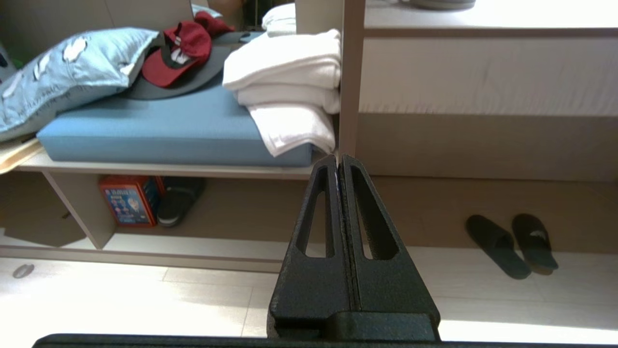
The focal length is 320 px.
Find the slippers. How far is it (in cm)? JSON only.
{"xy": [512, 246], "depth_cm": 108.0}
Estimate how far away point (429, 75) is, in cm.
59.9
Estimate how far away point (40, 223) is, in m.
1.162
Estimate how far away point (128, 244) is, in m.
1.066
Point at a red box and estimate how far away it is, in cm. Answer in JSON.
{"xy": [128, 200], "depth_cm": 104.6}
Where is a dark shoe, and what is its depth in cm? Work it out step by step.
Position in the image: (178, 200)
Edges: (160, 197), (193, 204)
Size in the image = √((193 − 160)² + (204 − 197)²) = 34 px
Physical size ≈ 11.7 cm
Depth = focal length × physical size ÷ size in the image = 320 × 11.7 ÷ 34 = 110.1 cm
